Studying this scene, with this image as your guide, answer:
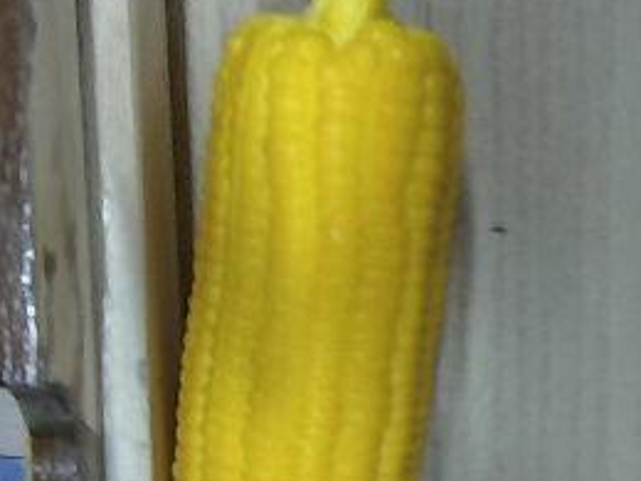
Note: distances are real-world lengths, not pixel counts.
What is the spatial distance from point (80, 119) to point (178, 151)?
4.0 centimetres

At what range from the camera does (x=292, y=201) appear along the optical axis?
0.689 feet

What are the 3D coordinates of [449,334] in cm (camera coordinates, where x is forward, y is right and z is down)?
(26.1, 3.0, 2.1)

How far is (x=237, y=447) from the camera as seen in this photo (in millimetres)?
218

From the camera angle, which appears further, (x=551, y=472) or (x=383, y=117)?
(x=551, y=472)

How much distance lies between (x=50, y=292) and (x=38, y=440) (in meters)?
0.030

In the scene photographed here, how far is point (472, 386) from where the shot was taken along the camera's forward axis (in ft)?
0.859

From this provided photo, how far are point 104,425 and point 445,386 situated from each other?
0.083m

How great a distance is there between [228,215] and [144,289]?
21 mm

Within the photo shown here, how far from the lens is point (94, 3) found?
20.7cm

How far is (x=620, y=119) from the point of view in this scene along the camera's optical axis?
0.248 m

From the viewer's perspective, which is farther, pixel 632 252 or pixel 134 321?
pixel 632 252

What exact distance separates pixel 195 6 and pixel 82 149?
0.180 feet

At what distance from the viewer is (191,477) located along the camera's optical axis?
222mm

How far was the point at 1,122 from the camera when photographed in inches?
7.14

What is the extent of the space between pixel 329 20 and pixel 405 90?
20 mm

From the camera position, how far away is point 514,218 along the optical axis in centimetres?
25.3

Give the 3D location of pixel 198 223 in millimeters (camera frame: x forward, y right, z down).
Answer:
(240, -25, -4)

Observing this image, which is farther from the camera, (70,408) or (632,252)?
(632,252)

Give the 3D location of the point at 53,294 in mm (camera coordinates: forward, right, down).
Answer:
(191, -43, 9)

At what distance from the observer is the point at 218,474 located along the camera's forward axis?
22.0 cm
